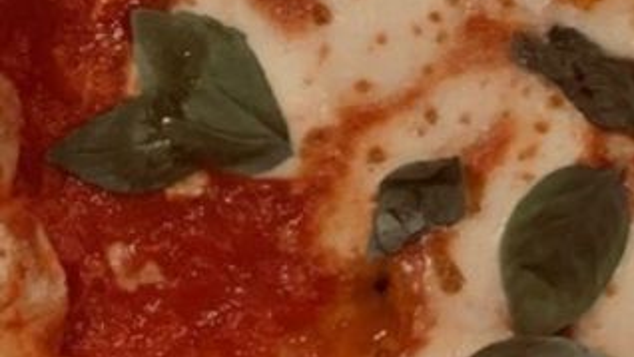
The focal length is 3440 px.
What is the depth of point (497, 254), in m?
0.833
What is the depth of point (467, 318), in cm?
83.2
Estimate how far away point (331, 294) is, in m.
0.842
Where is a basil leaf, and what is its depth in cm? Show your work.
Pixel: (182, 112)
Edges: (60, 170), (264, 70)
Apparent size = √((264 - 60)² + (170 - 70)²) = 227 px
Actual size ≈ 5.5 cm
Distance from the camera = focal length · actual size / apparent size = 3440 · 5.5 / 227 = 83.3 cm
